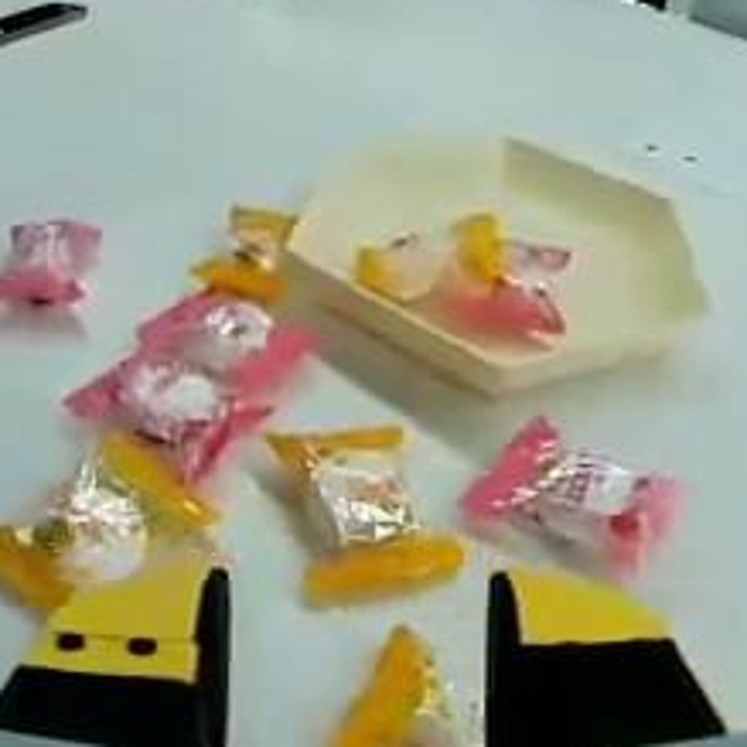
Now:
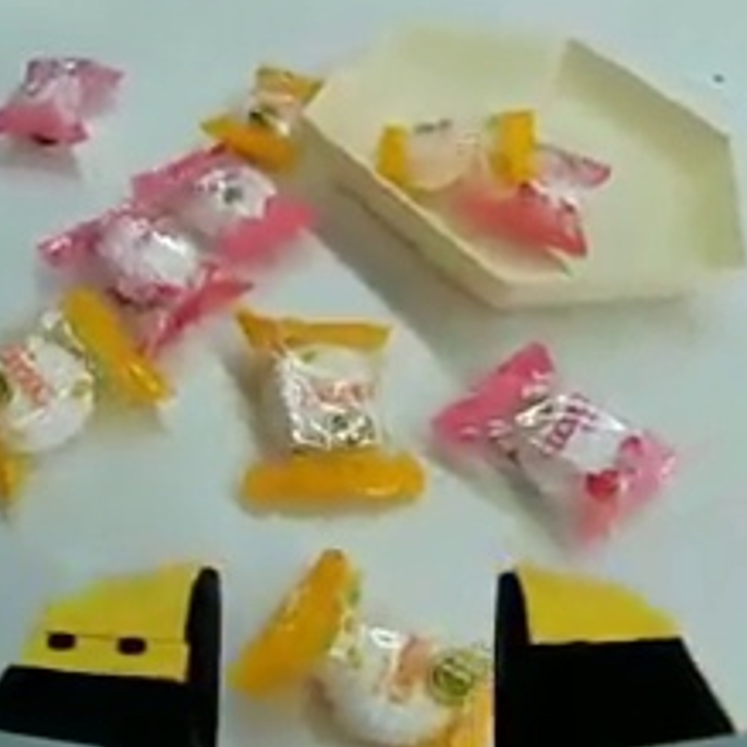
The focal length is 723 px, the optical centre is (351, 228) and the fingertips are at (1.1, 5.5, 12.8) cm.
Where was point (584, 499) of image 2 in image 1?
[611, 540]
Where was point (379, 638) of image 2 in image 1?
[455, 690]
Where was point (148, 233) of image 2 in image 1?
[167, 376]
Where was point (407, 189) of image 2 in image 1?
[392, 299]
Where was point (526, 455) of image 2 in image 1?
[549, 513]
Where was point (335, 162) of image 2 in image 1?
[321, 285]
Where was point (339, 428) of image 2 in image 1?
[381, 520]
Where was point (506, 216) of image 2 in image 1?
[486, 310]
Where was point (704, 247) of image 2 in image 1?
[669, 304]
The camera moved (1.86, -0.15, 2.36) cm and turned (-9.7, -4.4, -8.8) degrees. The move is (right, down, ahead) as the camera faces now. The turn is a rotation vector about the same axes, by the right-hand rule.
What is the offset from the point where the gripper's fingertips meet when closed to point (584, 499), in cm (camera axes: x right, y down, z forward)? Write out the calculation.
In image 1: (611, 540)
Lens distortion: too large to triangulate
Depth by eye ~ 19.2 cm
Right of the camera ~ 6.8 cm
Down from the camera ~ 7.9 cm
Offset = (right, down, depth) - fingertips = (6.8, 7.9, 19.2) - (1.1, 5.5, 12.8) = (5.7, 2.4, 6.4) cm
Between the fingers? no
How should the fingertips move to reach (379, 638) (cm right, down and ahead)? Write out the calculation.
In image 1: (455, 690)
Lens distortion: too large to triangulate
Depth by eye ~ 15.3 cm
Right of the camera ~ 0.7 cm
Down from the camera ~ 9.8 cm
Offset = (right, down, depth) - fingertips = (0.7, 9.8, 15.3) - (1.1, 5.5, 12.8) = (-0.4, 4.3, 2.5) cm
Between the fingers? no
